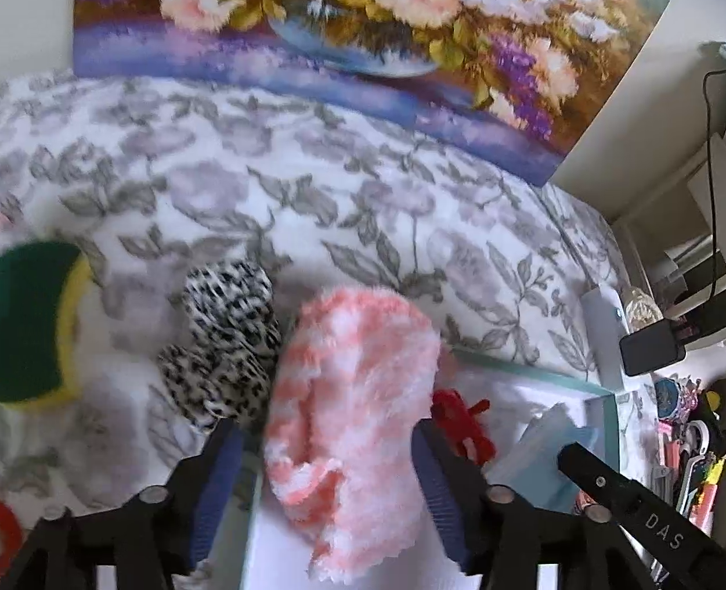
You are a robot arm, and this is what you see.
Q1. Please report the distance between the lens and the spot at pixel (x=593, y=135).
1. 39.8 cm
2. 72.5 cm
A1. 1

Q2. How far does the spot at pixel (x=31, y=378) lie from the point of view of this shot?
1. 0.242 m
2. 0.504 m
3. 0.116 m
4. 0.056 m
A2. 3

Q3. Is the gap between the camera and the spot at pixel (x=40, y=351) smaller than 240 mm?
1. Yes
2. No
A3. 1

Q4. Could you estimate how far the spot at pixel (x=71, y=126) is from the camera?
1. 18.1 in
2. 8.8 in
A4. 2

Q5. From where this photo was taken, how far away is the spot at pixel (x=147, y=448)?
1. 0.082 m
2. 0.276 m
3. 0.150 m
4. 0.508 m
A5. 3

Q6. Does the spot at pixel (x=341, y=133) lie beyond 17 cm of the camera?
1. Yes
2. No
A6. 1

